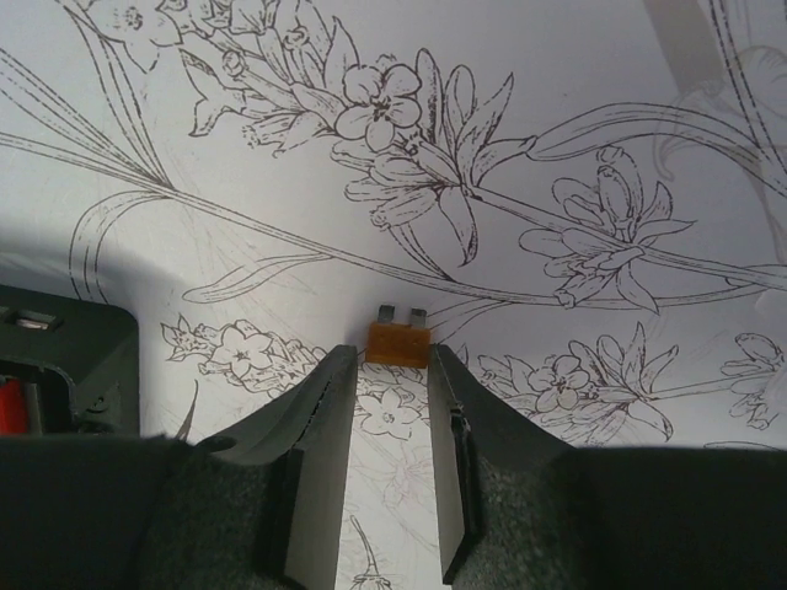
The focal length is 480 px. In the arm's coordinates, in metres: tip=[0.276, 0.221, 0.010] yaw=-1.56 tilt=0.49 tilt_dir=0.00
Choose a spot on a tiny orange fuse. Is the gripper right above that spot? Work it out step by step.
Tiny orange fuse: pixel (400, 344)
Where the gripper would land: (379, 356)
Offset right in the image ≈ 0.006 m
Offset up in the image ≈ 0.005 m
Image right, in the arm's axes = (cos(yaw), sin(yaw)) = (cos(-1.56), sin(-1.56)) = (0.011, -1.000)
Image up, in the arm's axes = (-sin(yaw), cos(yaw)) = (1.000, 0.011)
Move = offset right × image right + offset up × image up = 0.006 × (0.011, -1.000) + 0.005 × (1.000, 0.011) = (0.005, -0.006) m
Goal = tip + move = (0.276, 0.221) + (0.005, -0.006) = (0.281, 0.215) m
Length of the move = √(0.005² + (-0.006)²) = 0.008 m
Lined up (within 0.02 m)? 0.008 < 0.02, so yes
